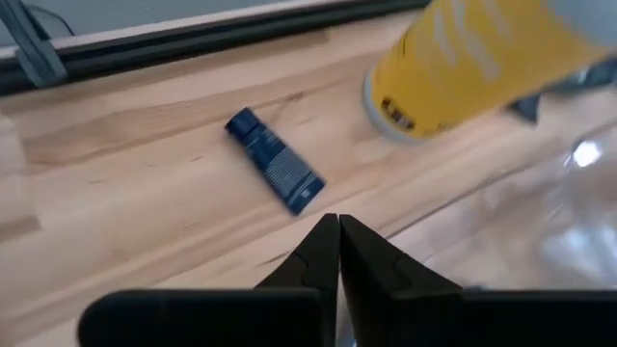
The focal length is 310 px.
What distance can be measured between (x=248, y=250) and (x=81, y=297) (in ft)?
0.412

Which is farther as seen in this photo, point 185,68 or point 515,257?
point 515,257

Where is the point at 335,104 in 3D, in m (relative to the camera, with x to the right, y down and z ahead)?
(0.025, -0.075, 0.326)

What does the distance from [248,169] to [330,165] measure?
0.264 feet

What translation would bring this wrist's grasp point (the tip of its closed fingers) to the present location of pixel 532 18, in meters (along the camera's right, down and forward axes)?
(0.113, -0.106, 0.062)

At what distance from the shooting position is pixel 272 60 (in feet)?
1.032

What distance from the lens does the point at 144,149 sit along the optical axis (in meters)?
0.262

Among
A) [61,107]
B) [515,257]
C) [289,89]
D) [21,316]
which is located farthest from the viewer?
[515,257]

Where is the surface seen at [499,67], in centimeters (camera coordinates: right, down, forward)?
(12.5, -7.2, 20.4)

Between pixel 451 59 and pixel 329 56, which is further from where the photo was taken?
pixel 329 56

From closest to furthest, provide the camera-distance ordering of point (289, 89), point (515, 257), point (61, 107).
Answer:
point (61, 107) < point (289, 89) < point (515, 257)

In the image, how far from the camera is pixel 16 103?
0.240 metres

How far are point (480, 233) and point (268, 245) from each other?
9.46 inches

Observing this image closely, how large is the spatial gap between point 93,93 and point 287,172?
0.176 meters

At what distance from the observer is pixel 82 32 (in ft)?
0.825

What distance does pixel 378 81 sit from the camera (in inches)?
12.16

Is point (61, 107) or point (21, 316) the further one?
point (61, 107)

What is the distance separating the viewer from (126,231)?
0.246 m

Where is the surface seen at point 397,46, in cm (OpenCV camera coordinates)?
(7.8, -11.7, 28.1)

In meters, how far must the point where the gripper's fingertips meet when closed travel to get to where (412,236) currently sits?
0.237

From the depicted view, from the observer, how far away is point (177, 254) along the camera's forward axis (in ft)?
0.832

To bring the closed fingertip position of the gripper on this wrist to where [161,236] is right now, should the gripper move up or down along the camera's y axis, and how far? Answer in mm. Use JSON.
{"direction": "down", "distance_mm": 30}

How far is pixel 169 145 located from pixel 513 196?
0.387 meters

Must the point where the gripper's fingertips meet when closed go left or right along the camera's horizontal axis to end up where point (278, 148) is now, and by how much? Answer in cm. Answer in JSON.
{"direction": "left", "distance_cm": 3.9}

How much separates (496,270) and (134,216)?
1.216 feet

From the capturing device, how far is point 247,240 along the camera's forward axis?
10.72 inches

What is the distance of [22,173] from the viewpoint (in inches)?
9.16
